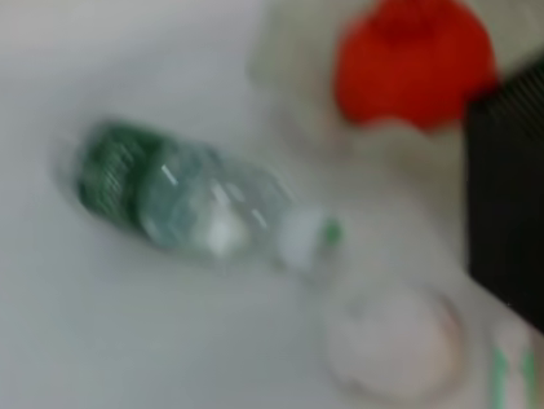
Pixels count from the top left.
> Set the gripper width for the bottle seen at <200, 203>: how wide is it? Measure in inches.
2.2
